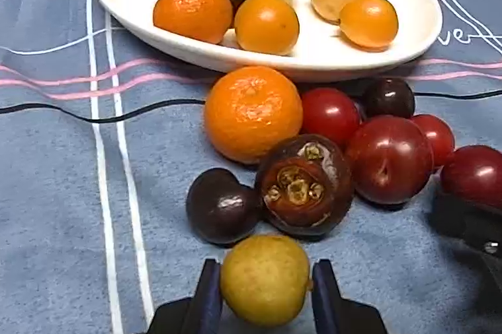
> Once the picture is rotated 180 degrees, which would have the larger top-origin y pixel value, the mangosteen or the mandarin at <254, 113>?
the mandarin
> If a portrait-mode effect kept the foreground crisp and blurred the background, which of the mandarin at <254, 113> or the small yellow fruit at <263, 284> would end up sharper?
the small yellow fruit
